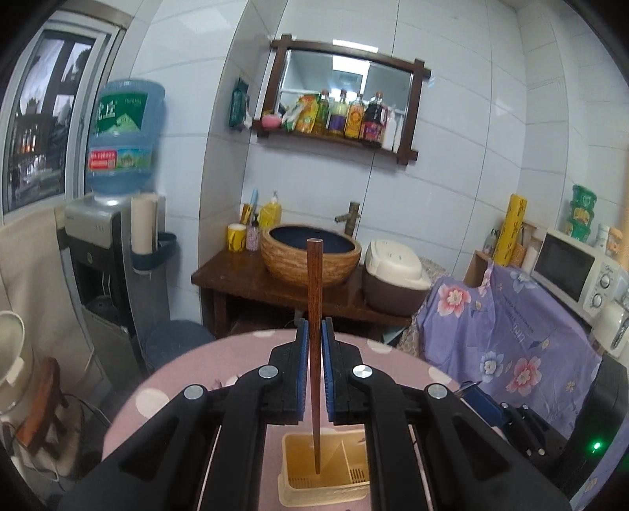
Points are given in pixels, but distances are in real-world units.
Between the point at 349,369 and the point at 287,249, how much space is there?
0.72 metres

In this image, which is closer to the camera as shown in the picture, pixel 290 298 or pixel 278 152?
pixel 290 298

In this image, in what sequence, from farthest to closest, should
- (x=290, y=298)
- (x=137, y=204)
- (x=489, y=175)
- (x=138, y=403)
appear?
(x=489, y=175)
(x=290, y=298)
(x=137, y=204)
(x=138, y=403)

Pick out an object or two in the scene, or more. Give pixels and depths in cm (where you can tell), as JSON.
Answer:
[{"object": "water dispenser", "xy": [106, 251]}, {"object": "dark wooden chopstick", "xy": [315, 299]}, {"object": "wooden sink stand", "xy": [275, 282], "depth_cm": 85.8}, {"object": "cream plastic utensil holder", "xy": [349, 491]}]

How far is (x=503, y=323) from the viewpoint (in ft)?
2.60

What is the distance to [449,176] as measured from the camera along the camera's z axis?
104.1 cm

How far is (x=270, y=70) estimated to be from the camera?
0.90 metres

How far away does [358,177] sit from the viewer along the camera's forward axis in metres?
1.09

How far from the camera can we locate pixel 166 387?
1.157ft

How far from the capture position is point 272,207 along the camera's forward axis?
3.608 feet

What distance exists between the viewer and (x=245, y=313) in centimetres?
100.2

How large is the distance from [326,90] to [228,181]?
628 millimetres

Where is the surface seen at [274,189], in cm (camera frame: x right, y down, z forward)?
(-19.8, -36.6, 113.4)

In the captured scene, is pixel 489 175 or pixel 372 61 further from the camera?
pixel 489 175

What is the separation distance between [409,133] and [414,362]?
0.98 metres

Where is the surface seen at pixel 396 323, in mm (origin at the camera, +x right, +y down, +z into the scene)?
(285, 209, 796)

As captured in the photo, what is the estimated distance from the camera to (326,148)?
41.44 inches

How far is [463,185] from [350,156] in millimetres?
621
